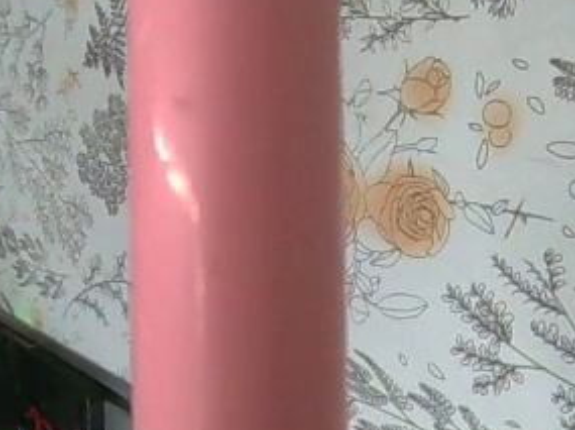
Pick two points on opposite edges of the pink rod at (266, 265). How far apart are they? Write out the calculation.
Actual size ~ 1.3 cm
Edges: (131, 267), (343, 265)
Size in the image = sqrt((343 - 131)**2 + (267 - 265)**2) = 212 px
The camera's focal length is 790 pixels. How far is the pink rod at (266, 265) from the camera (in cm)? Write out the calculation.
Distance = focal length * actual size / size in the image = 790 * 1.3 / 212 = 4.8 cm
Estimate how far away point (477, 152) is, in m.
0.229
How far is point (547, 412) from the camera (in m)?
0.223
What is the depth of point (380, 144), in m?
0.257
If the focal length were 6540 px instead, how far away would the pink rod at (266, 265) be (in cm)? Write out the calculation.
Distance = focal length * actual size / size in the image = 6540 * 1.3 / 212 = 40.1 cm
